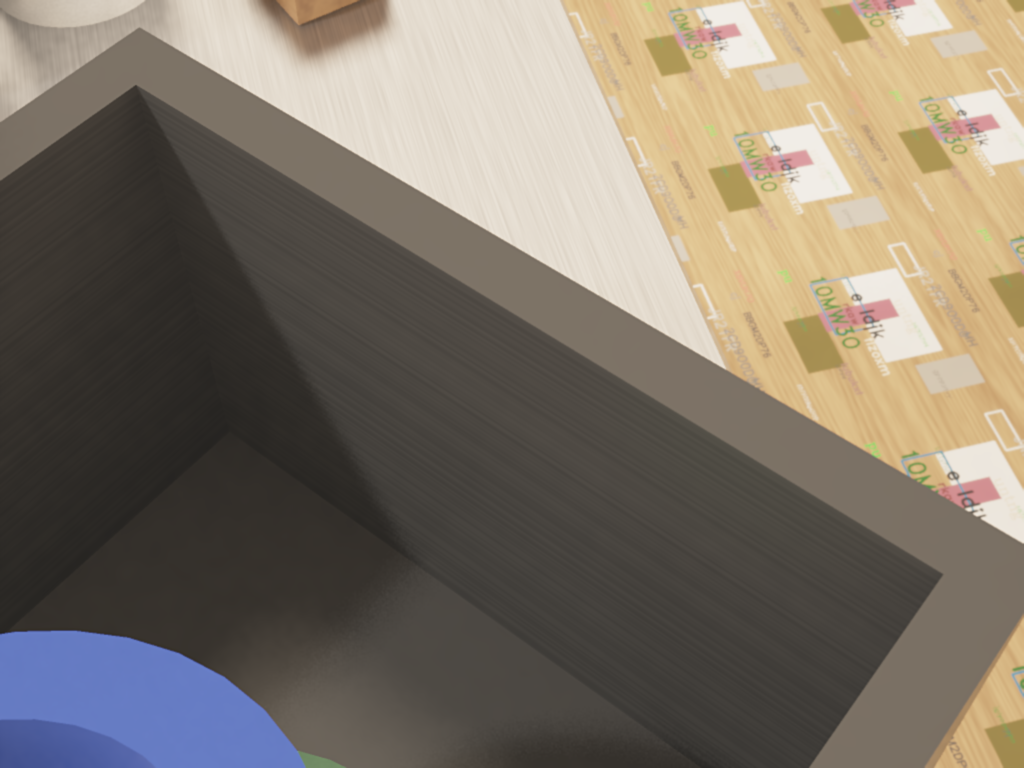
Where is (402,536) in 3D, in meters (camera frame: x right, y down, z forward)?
(-0.026, 0.036, 0.344)

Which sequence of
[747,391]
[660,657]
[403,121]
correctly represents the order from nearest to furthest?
[747,391], [660,657], [403,121]

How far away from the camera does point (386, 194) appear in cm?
26.3

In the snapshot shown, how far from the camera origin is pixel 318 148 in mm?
270

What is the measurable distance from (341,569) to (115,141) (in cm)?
11.9

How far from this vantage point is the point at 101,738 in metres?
0.22

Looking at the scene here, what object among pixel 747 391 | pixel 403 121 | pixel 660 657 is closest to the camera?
pixel 747 391

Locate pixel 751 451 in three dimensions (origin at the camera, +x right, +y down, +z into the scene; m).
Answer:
(0.038, 0.011, 0.228)

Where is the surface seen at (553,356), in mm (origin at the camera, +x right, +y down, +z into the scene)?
(7, -5, 246)

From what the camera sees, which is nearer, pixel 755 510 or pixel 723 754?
pixel 755 510

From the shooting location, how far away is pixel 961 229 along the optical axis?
1.62m

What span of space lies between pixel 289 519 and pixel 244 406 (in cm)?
3.0

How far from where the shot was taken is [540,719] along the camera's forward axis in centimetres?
32.6

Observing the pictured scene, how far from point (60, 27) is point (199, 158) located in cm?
22.5

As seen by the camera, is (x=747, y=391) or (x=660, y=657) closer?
(x=747, y=391)

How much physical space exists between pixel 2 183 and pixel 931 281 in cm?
142.3

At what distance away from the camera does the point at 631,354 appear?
9.45 inches

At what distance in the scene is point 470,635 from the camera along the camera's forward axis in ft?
1.11

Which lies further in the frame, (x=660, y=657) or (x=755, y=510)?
(x=660, y=657)

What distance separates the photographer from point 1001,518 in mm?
1391

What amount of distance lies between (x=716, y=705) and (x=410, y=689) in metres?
0.07

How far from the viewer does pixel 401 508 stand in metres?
0.33
